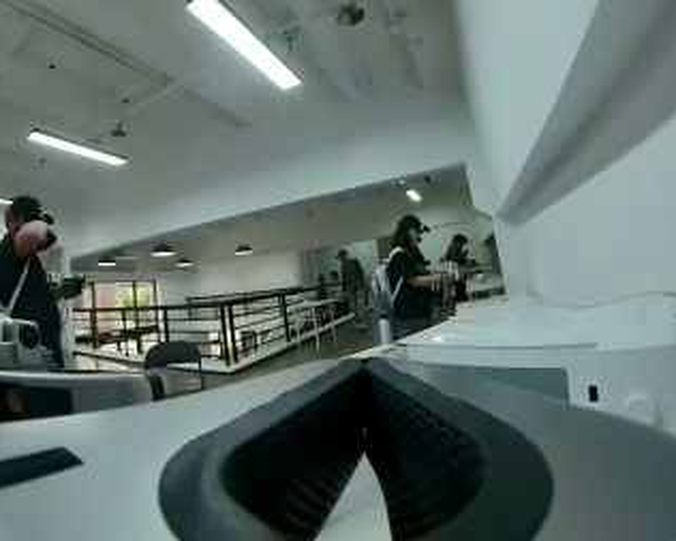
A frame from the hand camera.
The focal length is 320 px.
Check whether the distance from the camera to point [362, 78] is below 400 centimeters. Yes
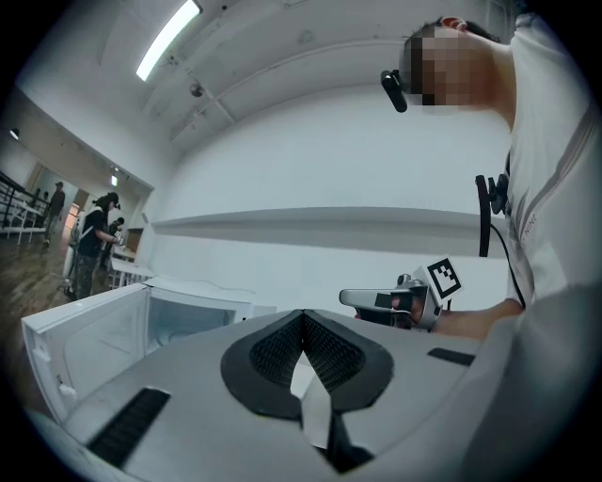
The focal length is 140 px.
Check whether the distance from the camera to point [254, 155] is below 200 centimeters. Yes
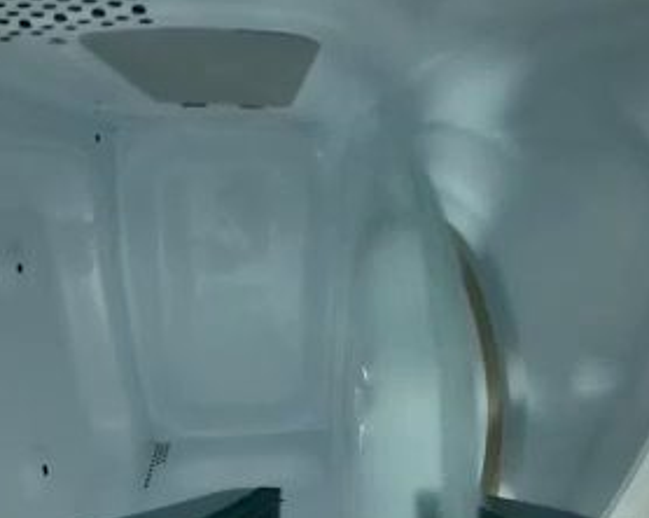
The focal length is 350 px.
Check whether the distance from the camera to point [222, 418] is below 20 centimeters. No
